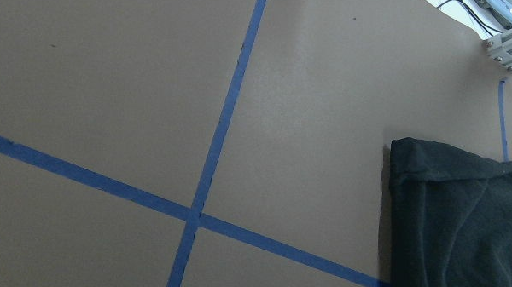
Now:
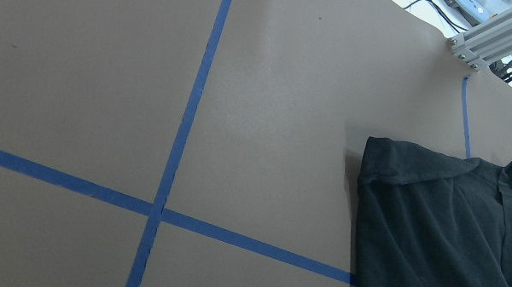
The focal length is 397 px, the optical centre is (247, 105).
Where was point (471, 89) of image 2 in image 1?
[507, 93]
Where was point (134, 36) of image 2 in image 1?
[170, 36]
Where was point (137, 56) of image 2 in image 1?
[174, 57]
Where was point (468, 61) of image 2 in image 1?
[505, 64]
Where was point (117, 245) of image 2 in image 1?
[155, 251]
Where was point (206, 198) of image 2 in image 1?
[243, 203]
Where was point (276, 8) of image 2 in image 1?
[311, 8]
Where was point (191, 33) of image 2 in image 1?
[227, 33]
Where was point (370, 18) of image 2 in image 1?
[405, 18]
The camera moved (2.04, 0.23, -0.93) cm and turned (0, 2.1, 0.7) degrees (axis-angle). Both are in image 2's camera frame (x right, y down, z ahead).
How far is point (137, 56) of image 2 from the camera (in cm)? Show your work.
In image 1: (174, 57)
Lens distortion: small
Corrected for the turn = (174, 57) rotated by (0, -2.1, -0.7) degrees = (158, 58)
Parallax in x = 158 - 137 = 21 px
Pixels from centre = 158 - 247 = -89 px
Depth = (focal length × move right - pixels from centre × move ahead) / parallax = (397 × 2.04 - (-89) × (-0.93)) / 21 = (809.88 - 82.77) / 21 = 727.11 / 21 = 34.6 cm
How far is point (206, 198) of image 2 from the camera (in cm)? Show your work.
In image 1: (243, 203)
Lens distortion: small
Corrected for the turn = (243, 203) rotated by (0, -2.1, -0.7) degrees = (230, 203)
Parallax in x = 230 - 206 = 24 px
Pixels from centre = 230 - 247 = -17 px
Depth = (focal length × move right - pixels from centre × move ahead) / parallax = (397 × 2.04 - (-17) × (-0.93)) / 24 = (809.88 - 15.81) / 24 = 794.07 / 24 = 33.1 cm
